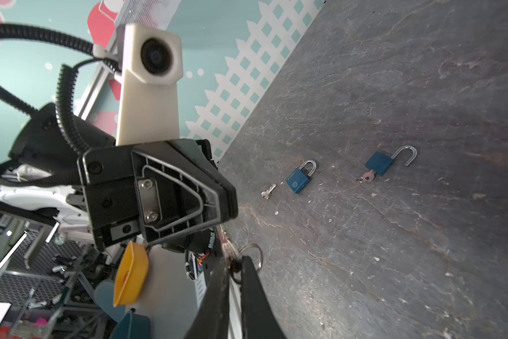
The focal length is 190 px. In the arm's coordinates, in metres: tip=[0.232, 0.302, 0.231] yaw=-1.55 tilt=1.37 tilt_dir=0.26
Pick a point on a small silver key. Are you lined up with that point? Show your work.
Small silver key: at (265, 194)
Spot straight below the gripper: (388, 320)
Error right in the image ≈ -0.129 m
Error up in the image ≈ 0.220 m
Image right, in the arm's axes = (cos(yaw), sin(yaw)) = (cos(-1.55), sin(-1.55)) = (0.021, -1.000)
Image up, in the arm's axes = (-sin(yaw), cos(yaw)) = (1.000, 0.021)
Move = error right × image right + error up × image up = -0.129 × (0.021, -1.000) + 0.220 × (1.000, 0.021) = (0.217, 0.134) m
New position = tip + move = (0.232, 0.302) + (0.217, 0.134) = (0.449, 0.436) m
Length of the move = √(0.217² + 0.134²) = 0.255 m
Lined up (within 0.02 m)? 0.255 ≥ 0.02, so no
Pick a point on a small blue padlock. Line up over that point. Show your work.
Small blue padlock: at (297, 181)
Spot straight below the gripper: (388, 320)
Error right in the image ≈ -0.045 m
Error up in the image ≈ 0.196 m
Image right, in the arm's axes = (cos(yaw), sin(yaw)) = (cos(-1.55), sin(-1.55)) = (0.021, -1.000)
Image up, in the arm's axes = (-sin(yaw), cos(yaw)) = (1.000, 0.021)
Move = error right × image right + error up × image up = -0.045 × (0.021, -1.000) + 0.196 × (1.000, 0.021) = (0.195, 0.049) m
New position = tip + move = (0.232, 0.302) + (0.195, 0.049) = (0.427, 0.351) m
Length of the move = √(0.195² + 0.049²) = 0.201 m
Lined up before the move (within 0.02 m)? 0.201 ≥ 0.02, so no
